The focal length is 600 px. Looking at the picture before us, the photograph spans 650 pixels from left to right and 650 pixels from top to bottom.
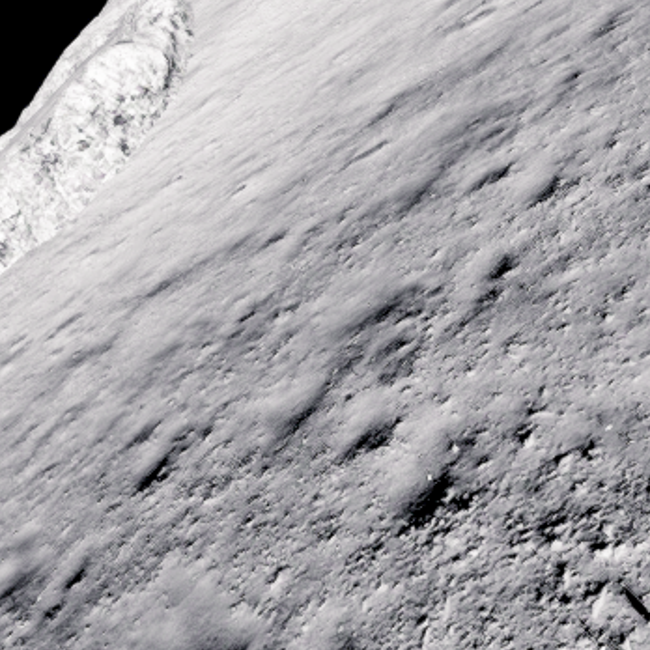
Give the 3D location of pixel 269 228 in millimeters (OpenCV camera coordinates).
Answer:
(-991, -1753, 11068)

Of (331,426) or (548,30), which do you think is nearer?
(331,426)

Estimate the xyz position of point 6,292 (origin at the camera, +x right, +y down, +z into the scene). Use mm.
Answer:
(-9876, -995, 19080)

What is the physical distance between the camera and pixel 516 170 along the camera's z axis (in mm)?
7530

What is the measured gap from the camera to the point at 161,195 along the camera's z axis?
16623mm

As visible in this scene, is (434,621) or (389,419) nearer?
(434,621)

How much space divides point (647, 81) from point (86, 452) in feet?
30.2

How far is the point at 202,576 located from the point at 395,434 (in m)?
2.22

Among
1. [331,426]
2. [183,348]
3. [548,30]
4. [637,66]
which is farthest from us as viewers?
[548,30]

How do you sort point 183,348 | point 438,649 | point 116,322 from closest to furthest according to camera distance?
point 438,649
point 183,348
point 116,322

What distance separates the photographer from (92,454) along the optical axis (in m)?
8.90

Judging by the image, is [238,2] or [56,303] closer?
[56,303]

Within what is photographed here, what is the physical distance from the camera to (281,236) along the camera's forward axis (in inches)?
413

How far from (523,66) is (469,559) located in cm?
851

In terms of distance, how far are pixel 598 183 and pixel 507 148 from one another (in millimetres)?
1969

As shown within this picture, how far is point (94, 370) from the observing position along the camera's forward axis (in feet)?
37.2

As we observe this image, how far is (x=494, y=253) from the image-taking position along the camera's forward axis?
6538 millimetres

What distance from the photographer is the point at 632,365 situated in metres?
4.35

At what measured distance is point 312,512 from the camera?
522cm

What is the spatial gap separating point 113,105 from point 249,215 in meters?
10.3

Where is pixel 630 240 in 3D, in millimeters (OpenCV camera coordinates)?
(2835, -783, 5445)

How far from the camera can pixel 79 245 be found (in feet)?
58.5

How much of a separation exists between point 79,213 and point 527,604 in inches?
756
